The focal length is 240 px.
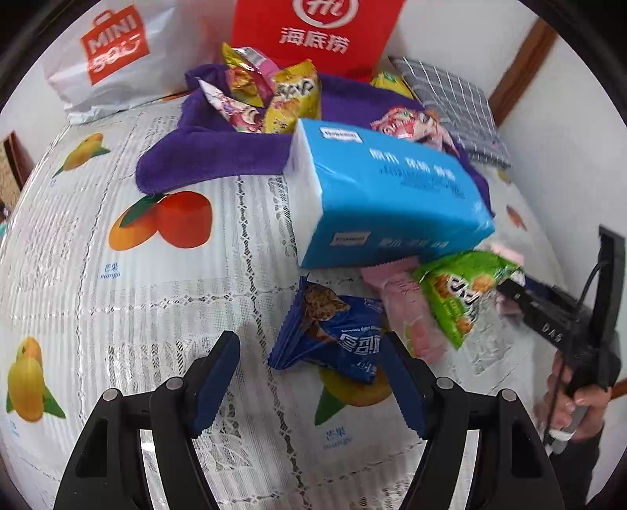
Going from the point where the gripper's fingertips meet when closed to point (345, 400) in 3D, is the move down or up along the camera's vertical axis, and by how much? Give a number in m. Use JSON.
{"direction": "down", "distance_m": 0.036}

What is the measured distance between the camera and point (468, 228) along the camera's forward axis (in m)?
0.142

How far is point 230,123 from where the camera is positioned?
0.590 ft

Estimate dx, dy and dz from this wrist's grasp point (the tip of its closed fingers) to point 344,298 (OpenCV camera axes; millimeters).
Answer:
(20, -20, 6)

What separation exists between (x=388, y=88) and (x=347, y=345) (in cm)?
41.0

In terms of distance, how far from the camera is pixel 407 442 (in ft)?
0.372

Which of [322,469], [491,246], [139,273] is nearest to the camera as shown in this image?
[322,469]

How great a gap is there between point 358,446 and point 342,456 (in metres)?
0.011

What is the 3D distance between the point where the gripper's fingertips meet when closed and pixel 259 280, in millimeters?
45

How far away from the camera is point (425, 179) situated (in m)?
0.136

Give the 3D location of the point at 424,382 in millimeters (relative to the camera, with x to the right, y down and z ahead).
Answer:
(41, 39, 72)

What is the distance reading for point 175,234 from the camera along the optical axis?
143mm

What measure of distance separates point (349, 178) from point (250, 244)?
7.5 centimetres

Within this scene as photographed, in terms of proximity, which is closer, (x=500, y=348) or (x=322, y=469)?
(x=322, y=469)

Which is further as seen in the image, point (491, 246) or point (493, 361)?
point (491, 246)

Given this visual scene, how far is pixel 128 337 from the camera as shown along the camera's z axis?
107 millimetres

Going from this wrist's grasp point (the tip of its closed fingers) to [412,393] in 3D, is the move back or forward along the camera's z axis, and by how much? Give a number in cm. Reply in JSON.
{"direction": "back", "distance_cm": 5.9}

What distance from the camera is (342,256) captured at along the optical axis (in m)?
0.145

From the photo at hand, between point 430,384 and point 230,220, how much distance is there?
151mm

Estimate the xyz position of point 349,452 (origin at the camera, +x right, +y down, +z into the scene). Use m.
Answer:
(0.022, 0.100, 0.106)

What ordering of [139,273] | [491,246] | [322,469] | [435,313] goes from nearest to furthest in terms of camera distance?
[322,469], [139,273], [435,313], [491,246]

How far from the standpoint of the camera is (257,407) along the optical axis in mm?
109

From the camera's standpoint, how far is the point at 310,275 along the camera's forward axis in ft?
0.502

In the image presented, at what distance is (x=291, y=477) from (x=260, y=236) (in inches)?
5.87

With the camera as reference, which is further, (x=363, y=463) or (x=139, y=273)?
(x=139, y=273)

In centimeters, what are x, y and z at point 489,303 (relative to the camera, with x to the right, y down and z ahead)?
(17.4, 2.9, 18.5)

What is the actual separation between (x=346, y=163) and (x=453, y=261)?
10.0cm
